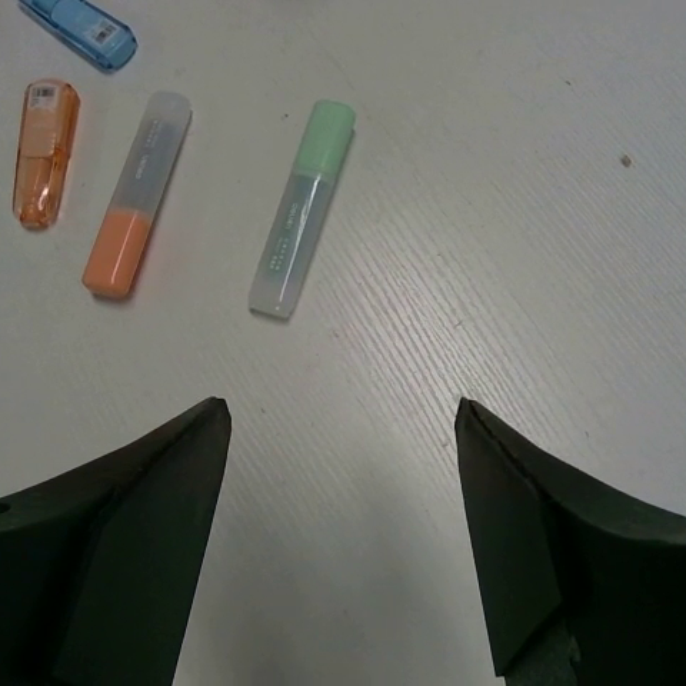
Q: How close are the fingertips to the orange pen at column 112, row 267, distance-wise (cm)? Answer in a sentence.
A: The gap from the gripper tips to the orange pen at column 112, row 267 is around 18.7 cm.
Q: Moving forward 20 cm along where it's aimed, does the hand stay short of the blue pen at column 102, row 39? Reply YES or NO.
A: YES
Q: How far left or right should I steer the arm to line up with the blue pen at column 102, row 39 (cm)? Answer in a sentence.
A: The left/right gap between the gripper fingers and the blue pen at column 102, row 39 measures 14.4 cm left.
